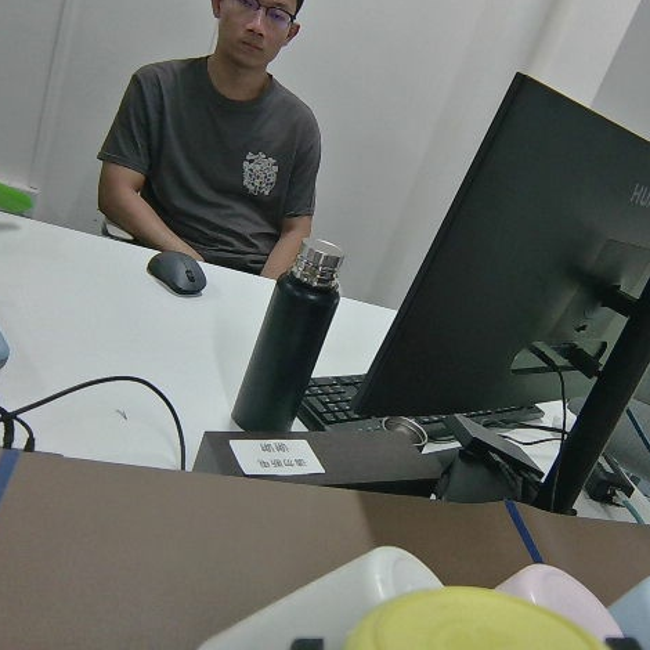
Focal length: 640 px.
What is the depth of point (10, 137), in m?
1.999
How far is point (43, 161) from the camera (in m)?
2.055
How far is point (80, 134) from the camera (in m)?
2.056
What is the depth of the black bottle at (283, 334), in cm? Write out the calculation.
Actual size ≈ 6.8 cm
Endpoints: (261, 327), (321, 348)
Apparent size = √((321 - 261)² + (348 - 327)²) = 64 px
Distance from the camera = focal length · actual size / apparent size = 640 · 6.8 / 64 = 68.0 cm
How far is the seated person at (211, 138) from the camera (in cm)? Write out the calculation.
Actual size ≈ 48.4 cm
Endpoints: (105, 138), (320, 138)
Apparent size = 320 - 105 = 215 px
Distance from the camera = focal length · actual size / apparent size = 640 · 48.4 / 215 = 144.1 cm
